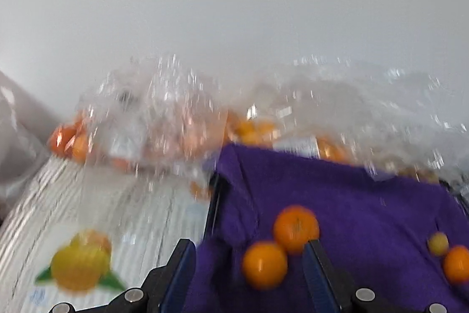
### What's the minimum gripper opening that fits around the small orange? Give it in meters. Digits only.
0.034

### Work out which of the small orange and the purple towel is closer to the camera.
small orange

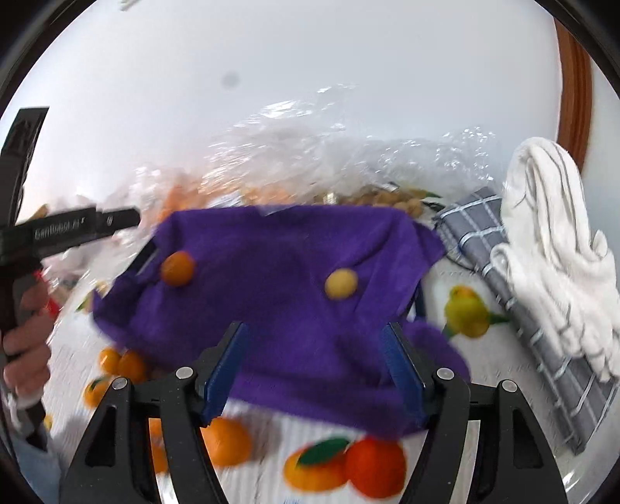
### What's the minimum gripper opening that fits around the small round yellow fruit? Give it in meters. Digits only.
0.030

